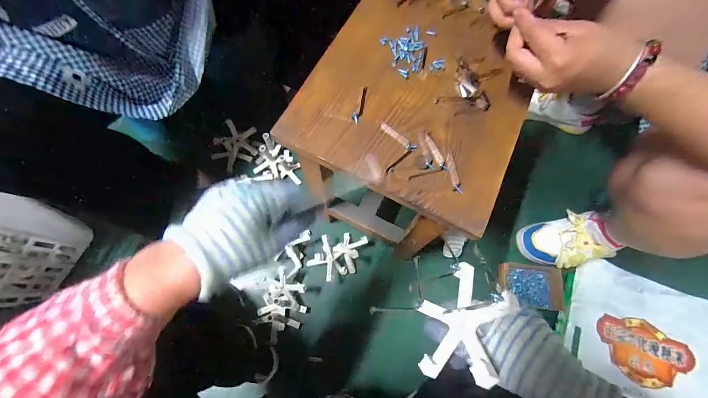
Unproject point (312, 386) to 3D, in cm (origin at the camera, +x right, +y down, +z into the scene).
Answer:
(-9.2, 41.9, 66.9)

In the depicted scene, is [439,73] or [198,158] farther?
[198,158]

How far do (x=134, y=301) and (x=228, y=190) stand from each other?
4.03 inches

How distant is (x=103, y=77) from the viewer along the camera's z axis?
513mm

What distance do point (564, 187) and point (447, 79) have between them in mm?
648

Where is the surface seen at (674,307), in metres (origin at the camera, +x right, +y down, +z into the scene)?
(0.765, 0.258, 0.713)

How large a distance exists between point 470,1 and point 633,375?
85.4cm

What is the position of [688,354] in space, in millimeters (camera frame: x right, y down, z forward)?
(758, 352, 677)

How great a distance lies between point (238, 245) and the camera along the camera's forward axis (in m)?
0.241

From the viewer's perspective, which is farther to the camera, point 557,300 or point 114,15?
point 557,300

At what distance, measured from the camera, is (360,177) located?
1.230ft

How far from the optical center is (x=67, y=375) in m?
0.196

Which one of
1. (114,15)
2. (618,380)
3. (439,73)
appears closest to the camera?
(439,73)

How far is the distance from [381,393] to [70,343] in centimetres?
63.4

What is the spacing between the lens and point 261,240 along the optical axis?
0.253 meters

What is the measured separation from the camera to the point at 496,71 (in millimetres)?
439

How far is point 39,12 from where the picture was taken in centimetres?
43.5

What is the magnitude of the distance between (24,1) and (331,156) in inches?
19.37

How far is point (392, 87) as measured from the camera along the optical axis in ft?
1.376

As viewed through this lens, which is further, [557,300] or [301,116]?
[557,300]

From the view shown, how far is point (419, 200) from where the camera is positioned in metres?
0.368

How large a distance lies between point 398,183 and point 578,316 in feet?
2.131

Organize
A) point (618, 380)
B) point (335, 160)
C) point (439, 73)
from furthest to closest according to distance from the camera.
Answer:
point (618, 380), point (439, 73), point (335, 160)
